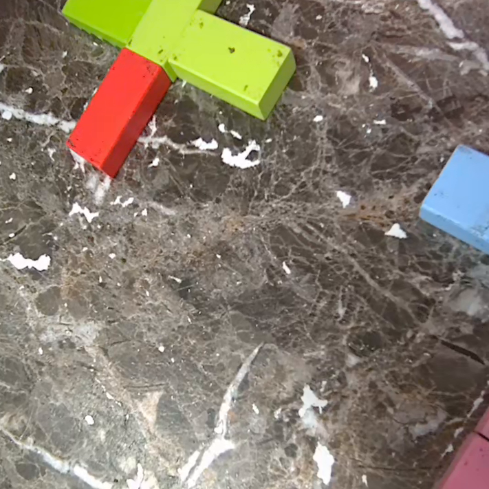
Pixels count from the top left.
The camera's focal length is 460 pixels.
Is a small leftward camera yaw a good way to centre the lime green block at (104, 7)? Yes.
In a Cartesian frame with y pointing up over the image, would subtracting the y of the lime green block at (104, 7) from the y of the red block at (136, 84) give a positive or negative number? Negative.
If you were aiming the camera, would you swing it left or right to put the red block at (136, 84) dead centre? Left.
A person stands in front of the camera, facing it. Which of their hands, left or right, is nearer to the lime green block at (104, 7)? Right.
